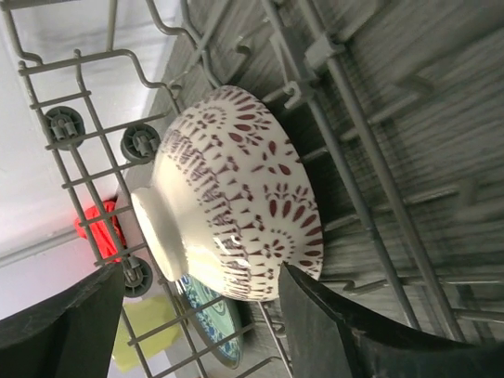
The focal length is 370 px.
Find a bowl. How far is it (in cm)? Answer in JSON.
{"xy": [234, 196], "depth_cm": 13.9}
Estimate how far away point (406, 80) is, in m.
0.105
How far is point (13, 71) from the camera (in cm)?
24.5
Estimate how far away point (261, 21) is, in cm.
15.0
